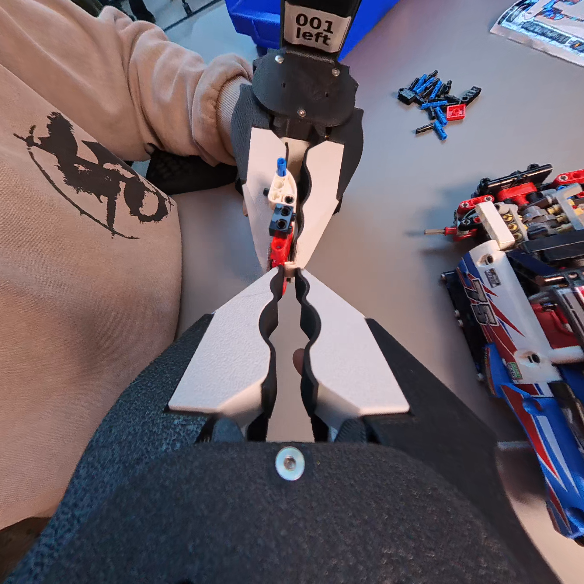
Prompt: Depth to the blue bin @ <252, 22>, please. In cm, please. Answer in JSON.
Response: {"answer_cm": 34.9}

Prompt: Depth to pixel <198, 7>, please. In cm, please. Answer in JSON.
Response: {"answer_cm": 211.5}

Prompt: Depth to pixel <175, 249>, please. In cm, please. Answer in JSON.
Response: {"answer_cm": 30.4}

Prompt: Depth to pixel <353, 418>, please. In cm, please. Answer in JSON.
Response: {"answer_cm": 6.4}

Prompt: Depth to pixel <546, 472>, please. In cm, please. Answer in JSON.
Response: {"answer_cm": 12.6}

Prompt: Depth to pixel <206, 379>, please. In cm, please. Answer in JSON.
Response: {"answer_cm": 7.1}

